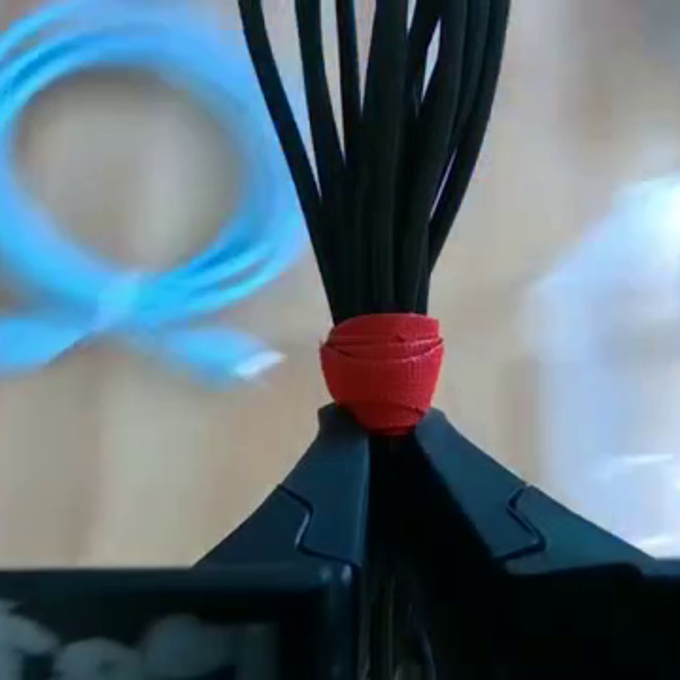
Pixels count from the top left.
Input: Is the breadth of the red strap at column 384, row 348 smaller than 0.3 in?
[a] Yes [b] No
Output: b
